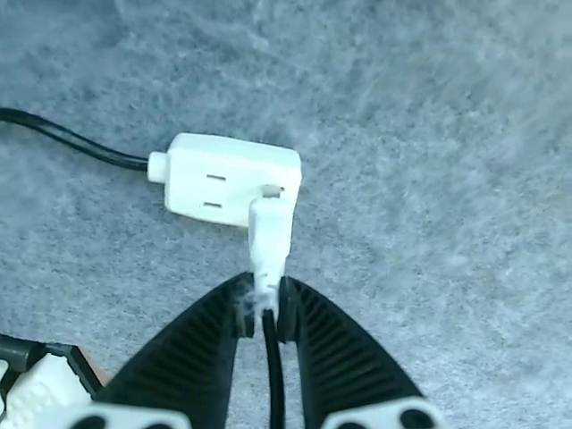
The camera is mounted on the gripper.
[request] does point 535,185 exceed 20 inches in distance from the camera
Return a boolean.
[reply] false
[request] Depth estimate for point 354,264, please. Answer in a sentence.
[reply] Point 354,264 appears at a camera distance of 7.4 inches.
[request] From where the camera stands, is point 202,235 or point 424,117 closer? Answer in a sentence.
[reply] Looking at point 202,235 and point 424,117, what sits nearer the lens is point 424,117.
